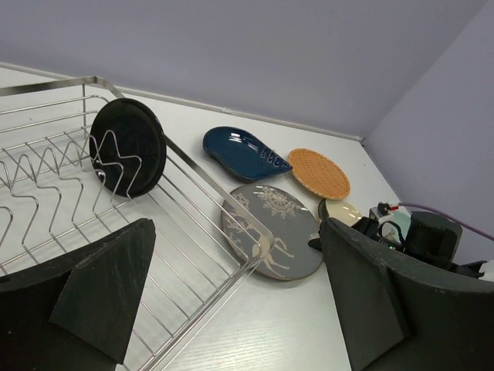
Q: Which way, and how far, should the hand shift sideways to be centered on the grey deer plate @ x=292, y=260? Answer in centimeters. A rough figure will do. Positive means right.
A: 8
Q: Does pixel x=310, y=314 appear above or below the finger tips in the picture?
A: below
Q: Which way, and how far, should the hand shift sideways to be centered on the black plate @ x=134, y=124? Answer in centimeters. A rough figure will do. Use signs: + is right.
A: -16
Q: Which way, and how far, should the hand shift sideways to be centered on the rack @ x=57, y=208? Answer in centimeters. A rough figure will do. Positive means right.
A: -26
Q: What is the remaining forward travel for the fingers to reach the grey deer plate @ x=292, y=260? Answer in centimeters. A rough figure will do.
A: 16
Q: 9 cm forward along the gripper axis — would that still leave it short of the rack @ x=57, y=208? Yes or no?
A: yes
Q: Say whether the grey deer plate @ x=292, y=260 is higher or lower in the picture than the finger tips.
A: lower
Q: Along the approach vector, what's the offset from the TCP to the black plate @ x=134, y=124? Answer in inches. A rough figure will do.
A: 11
